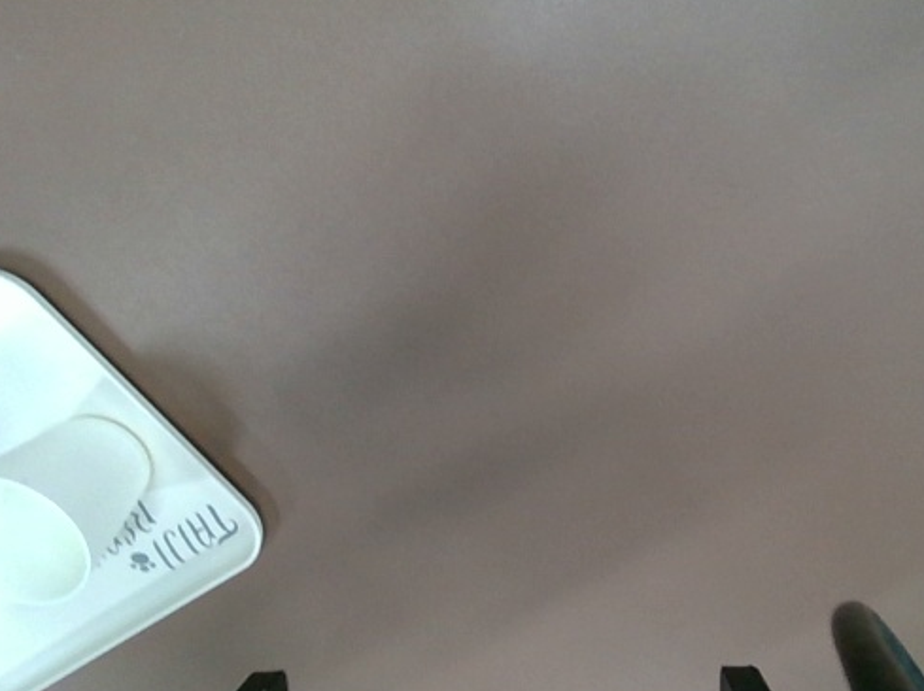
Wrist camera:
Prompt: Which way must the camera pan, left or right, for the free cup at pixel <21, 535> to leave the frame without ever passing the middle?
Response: right

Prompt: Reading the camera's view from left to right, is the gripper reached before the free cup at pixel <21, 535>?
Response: no

